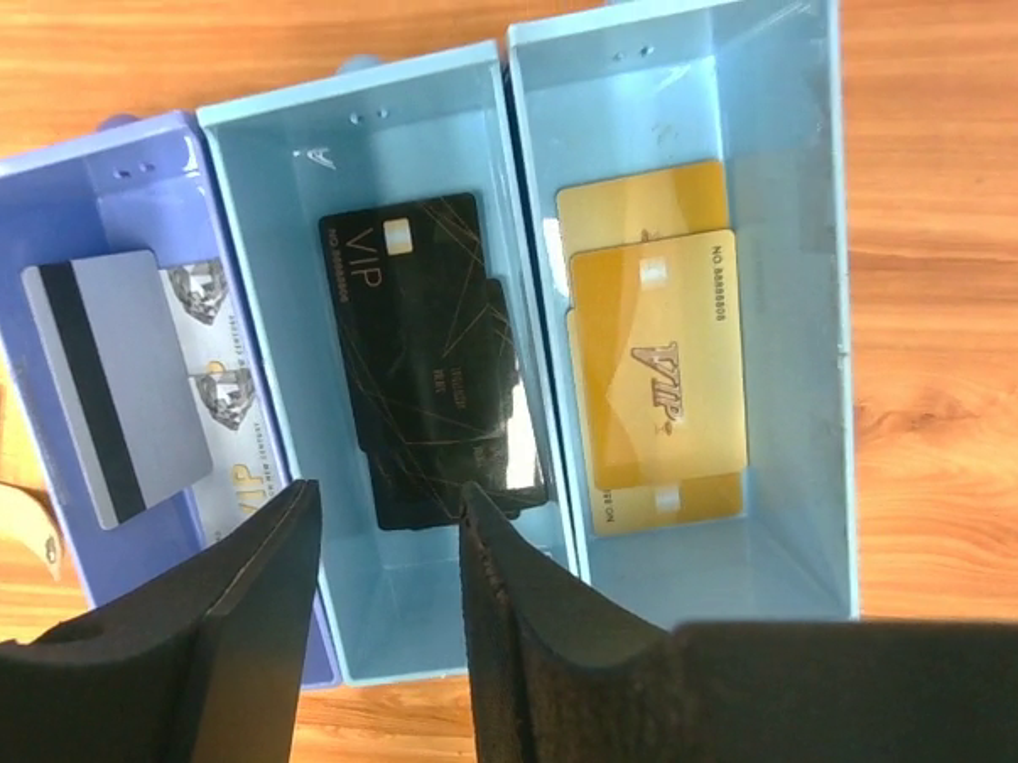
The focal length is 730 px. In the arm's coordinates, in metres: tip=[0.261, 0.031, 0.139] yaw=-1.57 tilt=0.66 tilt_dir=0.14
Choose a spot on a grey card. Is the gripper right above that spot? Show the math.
Grey card: pixel (115, 385)
Going straight down, the gripper lands at: (429, 388)
Offset right in the picture ≈ -0.102 m
Offset up in the picture ≈ 0.005 m
Picture right, in the arm's axes = (cos(yaw), sin(yaw)) = (cos(-1.57), sin(-1.57)) = (0.001, -1.000)
Picture up, in the arm's axes = (-sin(yaw), cos(yaw)) = (1.000, 0.001)
Move = offset right × picture right + offset up × picture up = -0.102 × (0.001, -1.000) + 0.005 × (1.000, 0.001) = (0.005, 0.102) m
New position = tip + move = (0.261, 0.031) + (0.005, 0.102) = (0.266, 0.133) m
Length of the move = √(0.005² + 0.102²) = 0.102 m
Lined up (within 0.02 m)? 0.102 ≥ 0.02, so no
